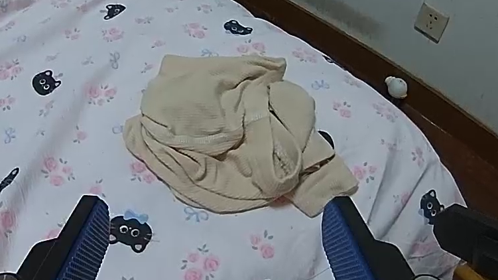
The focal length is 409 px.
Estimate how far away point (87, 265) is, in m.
0.097
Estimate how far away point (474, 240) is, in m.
0.113
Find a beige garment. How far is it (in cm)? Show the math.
Location: (228, 136)
Edges: (124, 129), (324, 137)
Span in pixels = √((324 − 124)² + (137 − 129)²) = 200 px
Actual span ≈ 16.6 cm
Depth = focal length × actual span ÷ span in pixels = 409 × 16.6 ÷ 200 = 33.9 cm
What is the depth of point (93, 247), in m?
0.103
